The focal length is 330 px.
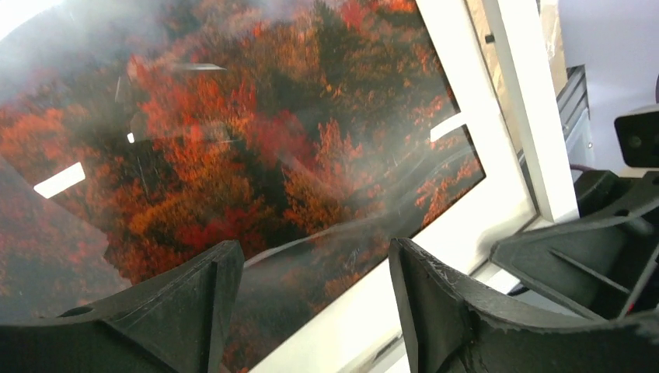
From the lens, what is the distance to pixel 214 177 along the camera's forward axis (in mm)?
145

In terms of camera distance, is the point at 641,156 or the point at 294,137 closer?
the point at 294,137

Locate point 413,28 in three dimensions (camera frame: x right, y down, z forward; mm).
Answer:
(38, -77, 159)

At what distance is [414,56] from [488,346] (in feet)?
0.455

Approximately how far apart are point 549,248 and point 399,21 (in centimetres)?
15.3

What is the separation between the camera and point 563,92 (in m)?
0.511

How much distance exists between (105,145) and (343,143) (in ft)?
0.329

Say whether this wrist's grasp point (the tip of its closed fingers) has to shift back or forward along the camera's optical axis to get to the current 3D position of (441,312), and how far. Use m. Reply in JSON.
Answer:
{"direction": "back", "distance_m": 0.055}

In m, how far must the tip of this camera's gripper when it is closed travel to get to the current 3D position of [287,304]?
0.044

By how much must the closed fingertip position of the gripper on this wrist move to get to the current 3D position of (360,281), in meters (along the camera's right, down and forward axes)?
(0.022, 0.026, 0.036)

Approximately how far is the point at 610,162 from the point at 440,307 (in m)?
0.691

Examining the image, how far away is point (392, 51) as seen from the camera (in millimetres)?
161

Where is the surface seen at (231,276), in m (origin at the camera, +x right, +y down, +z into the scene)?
(-0.042, 0.035, 0.136)

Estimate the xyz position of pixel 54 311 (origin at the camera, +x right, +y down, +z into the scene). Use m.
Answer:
(-0.112, 0.049, 0.132)

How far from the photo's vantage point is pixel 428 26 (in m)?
0.161

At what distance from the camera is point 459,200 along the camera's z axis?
0.193 meters

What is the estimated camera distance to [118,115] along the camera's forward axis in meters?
0.127

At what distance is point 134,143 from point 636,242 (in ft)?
0.880

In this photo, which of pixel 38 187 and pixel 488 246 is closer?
pixel 38 187

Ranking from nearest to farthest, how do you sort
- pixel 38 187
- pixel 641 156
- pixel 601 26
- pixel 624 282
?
pixel 38 187 → pixel 624 282 → pixel 641 156 → pixel 601 26

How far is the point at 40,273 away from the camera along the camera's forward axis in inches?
5.03

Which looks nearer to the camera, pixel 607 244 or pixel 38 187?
pixel 38 187

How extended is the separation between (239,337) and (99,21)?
0.482 feet

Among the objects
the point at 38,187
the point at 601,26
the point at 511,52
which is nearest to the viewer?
the point at 38,187

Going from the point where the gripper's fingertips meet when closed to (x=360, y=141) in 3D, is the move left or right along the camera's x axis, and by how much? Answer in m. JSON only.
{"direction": "right", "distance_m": 0.021}

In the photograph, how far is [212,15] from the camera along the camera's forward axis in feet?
0.419

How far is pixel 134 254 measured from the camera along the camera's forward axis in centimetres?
13.9
